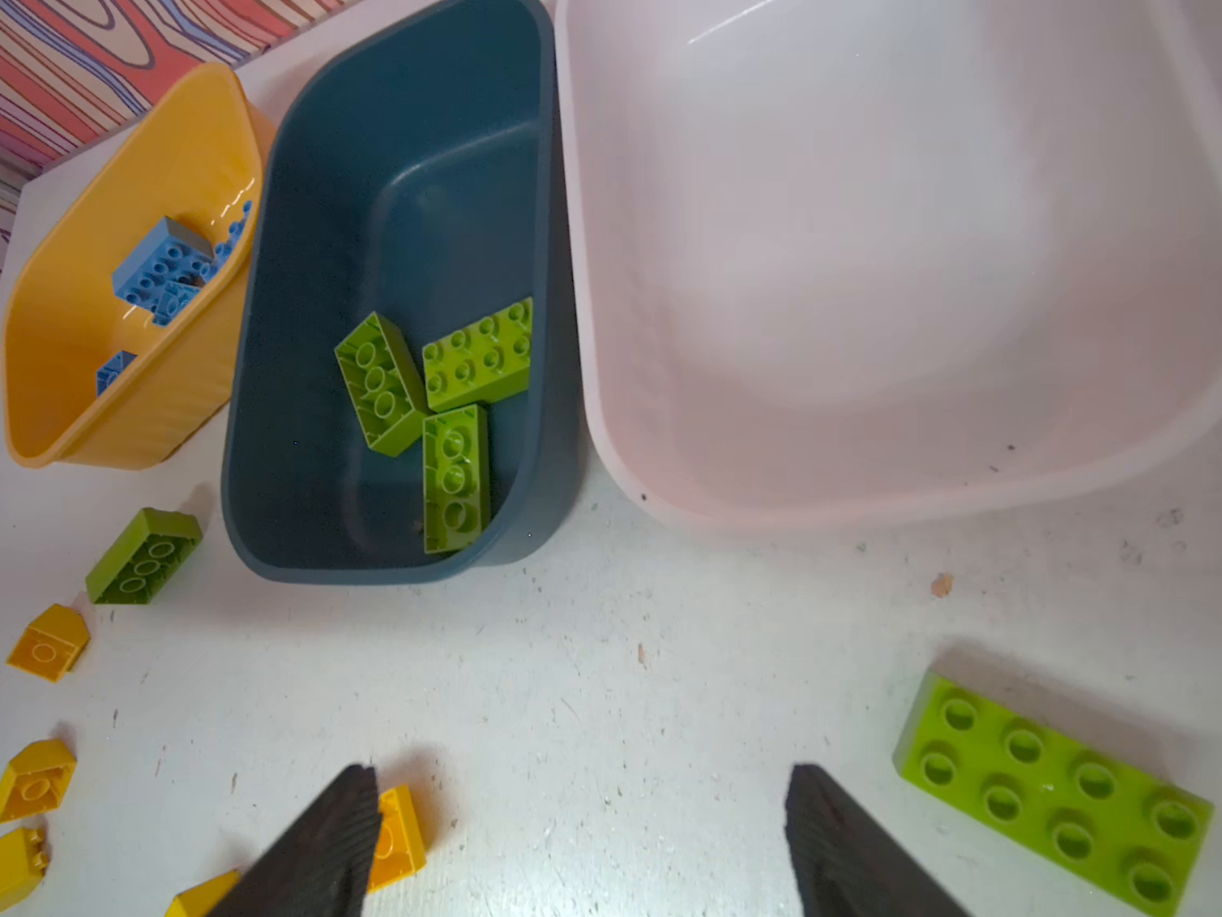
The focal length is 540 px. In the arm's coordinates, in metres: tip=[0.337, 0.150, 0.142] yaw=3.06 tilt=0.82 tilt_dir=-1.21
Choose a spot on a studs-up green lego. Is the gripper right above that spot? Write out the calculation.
Studs-up green lego: pixel (1110, 822)
Where the gripper would land: (709, 706)
Error right in the picture ≈ 0.109 m
Error up in the picture ≈ -0.020 m
Picture right, in the arm's axes = (cos(yaw), sin(yaw)) = (cos(3.06), sin(3.06)) = (-0.997, 0.082)
Picture up, in the arm's axes = (-sin(yaw), cos(yaw)) = (-0.082, -0.997)
Move = error right × picture right + error up × picture up = 0.109 × (-0.997, 0.082) + (-0.020) × (-0.082, -0.997) = (-0.107, 0.029) m
New position = tip + move = (0.337, 0.150) + (-0.107, 0.029) = (0.230, 0.179) m
Length of the move = √((-0.107)² + 0.029²) = 0.111 m
Lined up (within 0.02 m)? 0.111 ≥ 0.02, so no
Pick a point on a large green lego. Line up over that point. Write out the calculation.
Large green lego: pixel (375, 362)
Where the gripper would land: (709, 706)
Error right in the picture ≈ -0.155 m
Error up in the picture ≈ 0.154 m
Picture right, in the arm's axes = (cos(yaw), sin(yaw)) = (cos(3.06), sin(3.06)) = (-0.997, 0.082)
Picture up, in the arm's axes = (-sin(yaw), cos(yaw)) = (-0.082, -0.997)
Move = error right × picture right + error up × picture up = -0.155 × (-0.997, 0.082) + 0.154 × (-0.082, -0.997) = (0.142, -0.166) m
New position = tip + move = (0.337, 0.150) + (0.142, -0.166) = (0.479, -0.016) m
Length of the move = √(0.142² + (-0.166)²) = 0.218 m
Lined up to begin with (within 0.02 m)? 0.218 ≥ 0.02, so no
